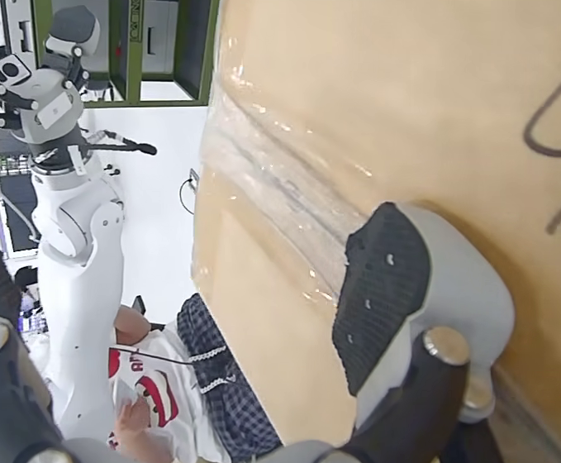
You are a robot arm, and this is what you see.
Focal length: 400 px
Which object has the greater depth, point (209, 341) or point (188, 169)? point (188, 169)
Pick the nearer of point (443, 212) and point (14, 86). point (443, 212)
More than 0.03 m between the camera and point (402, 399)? yes
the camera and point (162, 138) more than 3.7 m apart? no
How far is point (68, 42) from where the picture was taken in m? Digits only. 0.342
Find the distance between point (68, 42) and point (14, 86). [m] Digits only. 0.068
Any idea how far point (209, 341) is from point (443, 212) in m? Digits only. 0.879
